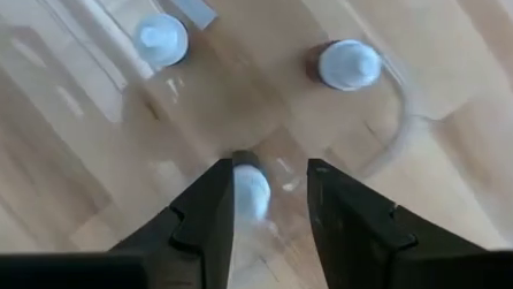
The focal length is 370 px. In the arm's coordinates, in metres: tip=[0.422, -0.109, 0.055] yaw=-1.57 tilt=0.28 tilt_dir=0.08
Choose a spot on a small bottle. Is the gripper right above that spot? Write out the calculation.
Small bottle: at (343, 61)
Where the gripper would land: (264, 139)
Gap right in the image ~ 0.024 m
Gap up in the image ~ 0.033 m
Image right, in the arm's axes = (cos(yaw), sin(yaw)) = (cos(-1.57), sin(-1.57)) = (0.001, -1.000)
Image up, in the arm's axes = (-sin(yaw), cos(yaw)) = (1.000, 0.001)
Move = gap right * image right + gap up * image up = 0.024 * (0.001, -1.000) + 0.033 * (1.000, 0.001) = (0.033, -0.024) m
Target = tip + move = (0.422, -0.109) + (0.033, -0.024) = (0.455, -0.133) m
Distance to move = sqrt(0.033**2 + (-0.024)**2) = 0.041 m
Lined up (within 0.02 m)? 0.041 >= 0.02, so no
